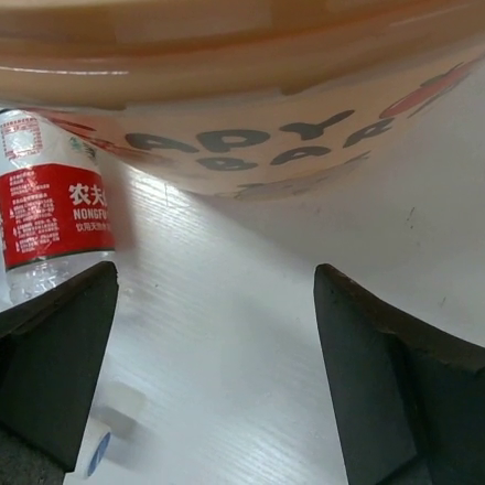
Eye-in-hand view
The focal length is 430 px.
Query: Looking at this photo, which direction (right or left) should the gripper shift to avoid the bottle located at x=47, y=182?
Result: right
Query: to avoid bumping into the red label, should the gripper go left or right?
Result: right
